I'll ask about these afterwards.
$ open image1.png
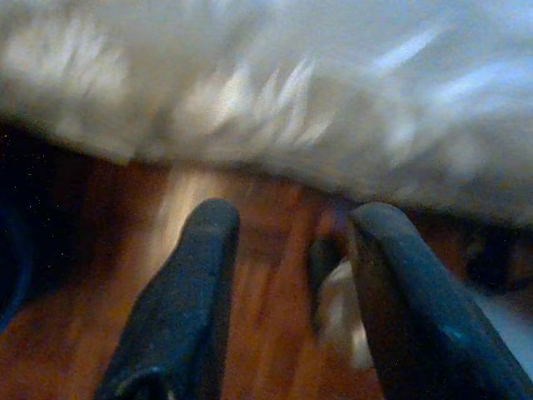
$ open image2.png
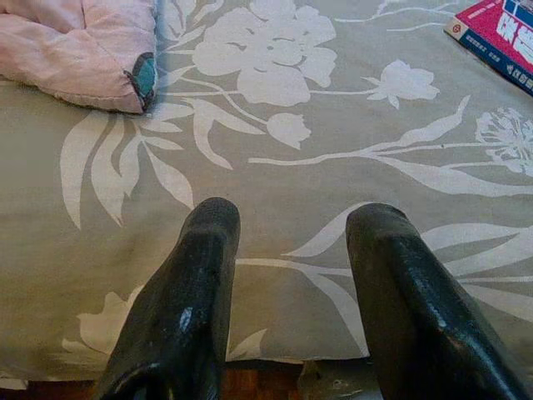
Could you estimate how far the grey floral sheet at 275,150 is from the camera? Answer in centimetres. 21.9 centimeters.
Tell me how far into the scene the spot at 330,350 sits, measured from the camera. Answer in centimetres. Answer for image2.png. 20.8 centimeters.
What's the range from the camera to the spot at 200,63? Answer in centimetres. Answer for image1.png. 23.1 centimeters.
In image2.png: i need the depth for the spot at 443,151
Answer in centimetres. 22.8 centimeters.
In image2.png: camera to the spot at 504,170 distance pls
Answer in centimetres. 22.4 centimeters.
